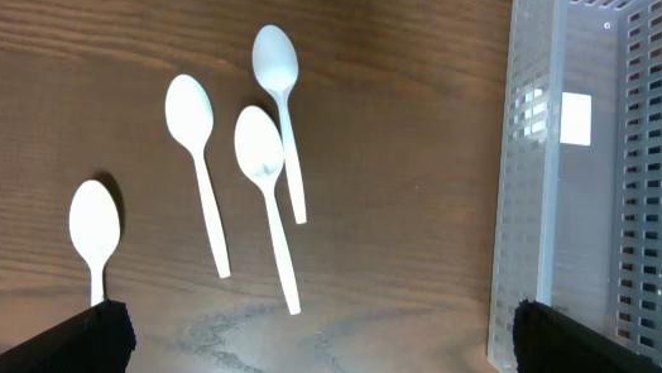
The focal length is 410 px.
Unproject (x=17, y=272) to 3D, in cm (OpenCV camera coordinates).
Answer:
(-24.6, 6.7, 31.1)

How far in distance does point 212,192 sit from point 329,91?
128 mm

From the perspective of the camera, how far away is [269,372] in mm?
325

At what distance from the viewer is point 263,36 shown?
34.1 cm

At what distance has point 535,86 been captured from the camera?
0.305 m

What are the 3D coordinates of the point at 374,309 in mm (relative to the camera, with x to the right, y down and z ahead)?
(35, 100, 337)

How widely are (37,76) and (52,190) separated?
0.310ft

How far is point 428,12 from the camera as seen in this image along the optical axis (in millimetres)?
361

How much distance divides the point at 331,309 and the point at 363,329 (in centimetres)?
3.0

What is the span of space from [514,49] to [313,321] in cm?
28.4

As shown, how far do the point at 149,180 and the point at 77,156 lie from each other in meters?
0.061

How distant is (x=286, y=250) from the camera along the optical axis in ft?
1.093

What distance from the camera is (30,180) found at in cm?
31.7

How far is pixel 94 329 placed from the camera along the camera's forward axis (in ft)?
0.267

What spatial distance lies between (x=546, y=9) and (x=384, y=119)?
0.465ft

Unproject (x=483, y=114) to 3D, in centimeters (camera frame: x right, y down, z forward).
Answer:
(13.2, -6.3, 35.9)

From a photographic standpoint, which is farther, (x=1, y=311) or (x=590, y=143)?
(x=590, y=143)

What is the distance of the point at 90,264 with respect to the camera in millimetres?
313

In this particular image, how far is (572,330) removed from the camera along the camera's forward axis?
0.079 m

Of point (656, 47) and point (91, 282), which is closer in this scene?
point (91, 282)
